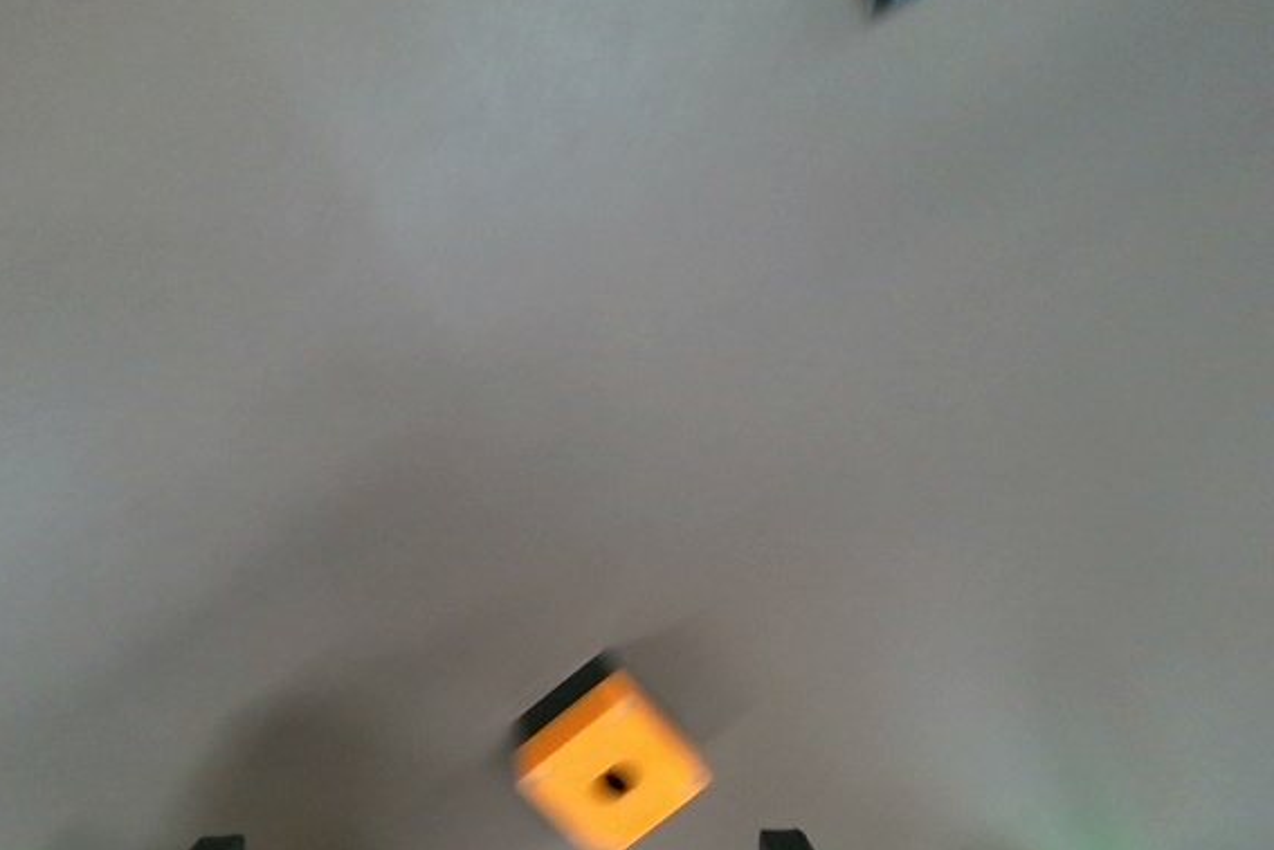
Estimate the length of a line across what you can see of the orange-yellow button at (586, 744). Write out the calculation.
Actual size ~ 9.6 cm
Opposite edges: (547, 699), (655, 825)
Apparent size = sqrt((655 - 547)**2 + (825 - 699)**2) = 166 px
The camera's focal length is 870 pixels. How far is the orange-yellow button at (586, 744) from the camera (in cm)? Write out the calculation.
Depth = focal length * actual size / apparent size = 870 * 9.6 / 166 = 50.3 cm
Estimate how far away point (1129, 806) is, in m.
0.622
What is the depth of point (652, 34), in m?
0.430
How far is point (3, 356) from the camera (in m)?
0.441
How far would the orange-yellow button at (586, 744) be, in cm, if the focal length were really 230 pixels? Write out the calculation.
Depth = focal length * actual size / apparent size = 230 * 9.6 / 166 = 13.3 cm
